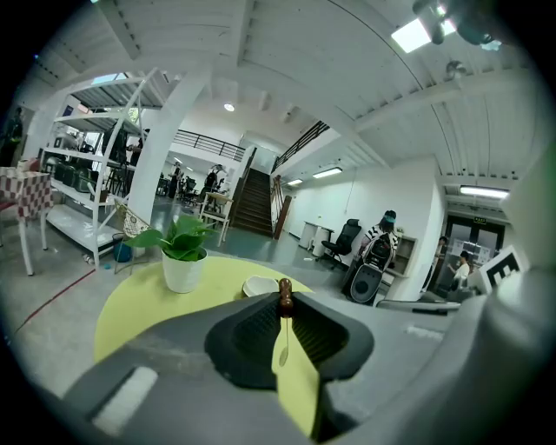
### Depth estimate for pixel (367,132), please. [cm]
About 168.1 cm.

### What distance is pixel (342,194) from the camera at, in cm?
312.0 cm from the camera.

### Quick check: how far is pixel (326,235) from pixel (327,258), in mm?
Best guess: 537 mm.

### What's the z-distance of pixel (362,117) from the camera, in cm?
143.4 cm or so.

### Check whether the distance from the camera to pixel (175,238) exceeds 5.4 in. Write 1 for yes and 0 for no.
1

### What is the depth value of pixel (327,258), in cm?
279.2 cm.

